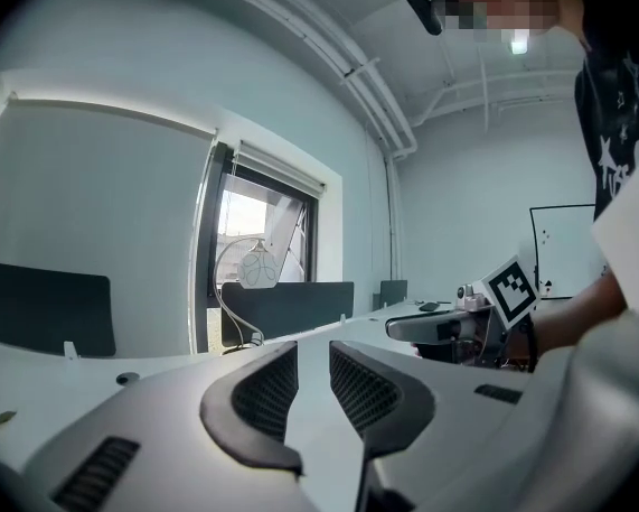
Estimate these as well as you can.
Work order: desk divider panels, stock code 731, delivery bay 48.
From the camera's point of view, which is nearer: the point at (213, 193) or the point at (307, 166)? point at (213, 193)
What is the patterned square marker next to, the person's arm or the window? The person's arm
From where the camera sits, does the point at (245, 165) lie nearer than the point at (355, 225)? yes
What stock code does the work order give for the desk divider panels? Stock code 731
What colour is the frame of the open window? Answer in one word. Black
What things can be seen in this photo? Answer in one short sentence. There is a window, a white desk, dark desk dividers, a lamp, a whiteboard, ceiling pipes, a person and gripper jaws.
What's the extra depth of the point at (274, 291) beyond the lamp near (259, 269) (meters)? 0.199
